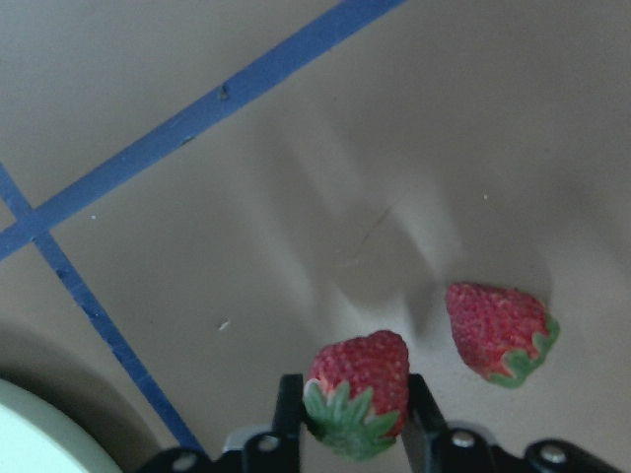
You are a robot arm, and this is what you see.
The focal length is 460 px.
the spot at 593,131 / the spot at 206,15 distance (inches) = 5.0
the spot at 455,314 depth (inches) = 6.0
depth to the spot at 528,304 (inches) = 5.6
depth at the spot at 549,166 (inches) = 5.7
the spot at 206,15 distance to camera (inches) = 5.8
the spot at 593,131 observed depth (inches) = 5.5
